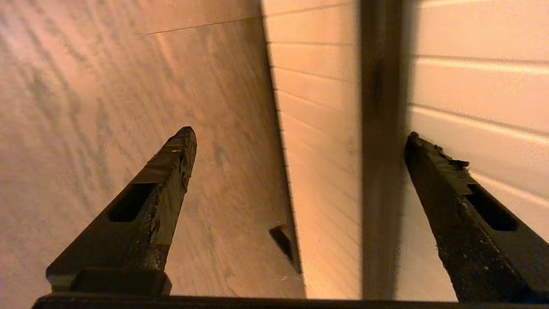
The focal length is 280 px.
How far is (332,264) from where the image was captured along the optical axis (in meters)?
0.279

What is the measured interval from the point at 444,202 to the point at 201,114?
321 millimetres

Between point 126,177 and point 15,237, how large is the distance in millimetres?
134

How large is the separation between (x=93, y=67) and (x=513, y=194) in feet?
1.182

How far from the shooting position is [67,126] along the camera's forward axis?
0.301m

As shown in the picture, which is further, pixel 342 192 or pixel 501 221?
pixel 342 192

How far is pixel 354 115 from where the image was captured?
0.554 feet

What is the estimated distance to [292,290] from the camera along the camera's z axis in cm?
58.2

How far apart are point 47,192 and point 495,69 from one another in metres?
0.411

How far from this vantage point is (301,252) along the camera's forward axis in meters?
0.362

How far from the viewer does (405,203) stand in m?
0.148

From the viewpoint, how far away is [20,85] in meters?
0.272

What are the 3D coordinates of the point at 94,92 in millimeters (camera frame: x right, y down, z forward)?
(-202, -70, 302)

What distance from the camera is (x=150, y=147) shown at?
13.74 inches

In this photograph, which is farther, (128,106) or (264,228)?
(264,228)

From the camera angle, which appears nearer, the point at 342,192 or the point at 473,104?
the point at 473,104

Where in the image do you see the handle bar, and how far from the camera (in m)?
(379, 150), 0.139 m

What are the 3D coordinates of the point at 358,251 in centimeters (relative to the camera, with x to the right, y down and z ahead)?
(6.6, 7.6, 21.9)
